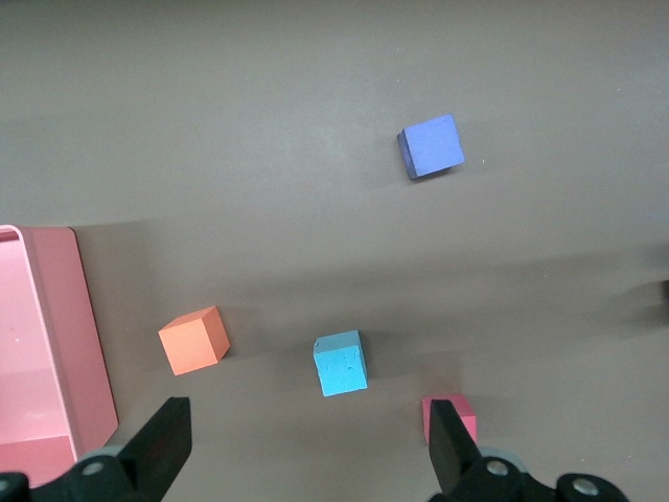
<question>What's the z-distance of the spot at (285, 349) from the camera, in centimeters? Just the number.</question>
<answer>57.2</answer>
<question>What's the z-distance of the spot at (630, 249) from the camera, in centimeters? Just the number.</question>
<answer>54.4</answer>
<question>What's the z-distance of the spot at (365, 20) from the camera, in centimeters? Just the number.</question>
<answer>50.7</answer>
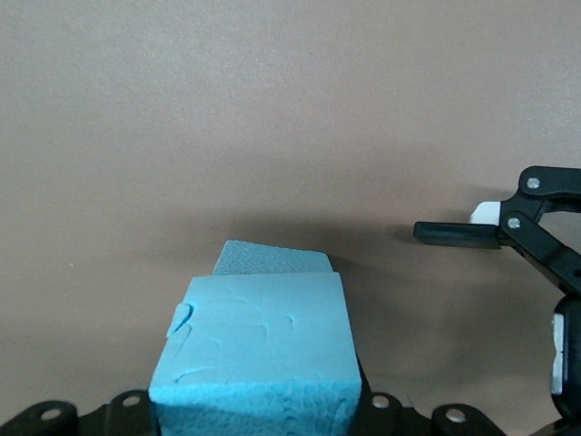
<question>What's the z-distance of the spot at (83, 377) from the camera, in centimeters? Just the number.</question>
<answer>25.2</answer>
<question>What's the z-distance of the spot at (28, 319) from the camera, in centimeters? Just the number.</question>
<answer>24.2</answer>
<question>What's the z-distance of the spot at (470, 265) from the camera, in centimeters? Just the number.</question>
<answer>24.8</answer>
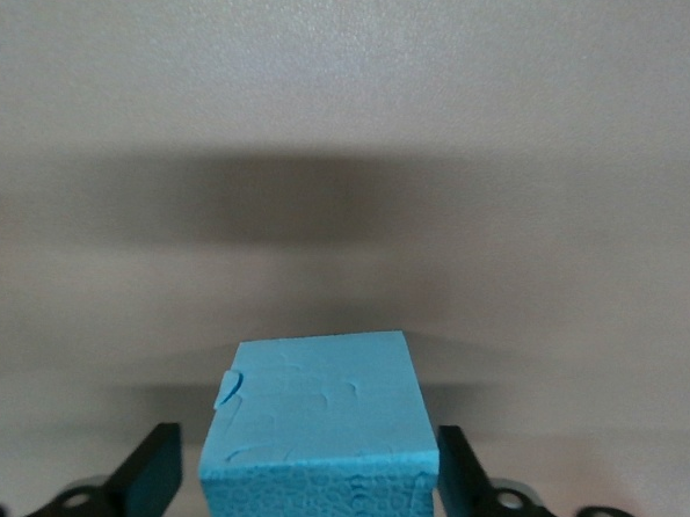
<question>What's the z-distance of the spot at (625, 299) from the camera, in centimeters? Just the number.</question>
<answer>16.3</answer>
<question>What's the z-distance of the spot at (17, 284) from the camera, in centimeters? Just the number.</question>
<answer>14.9</answer>
<question>What's the z-distance of the spot at (212, 78) from the camera, in centimeters? Just the number.</question>
<answer>13.1</answer>
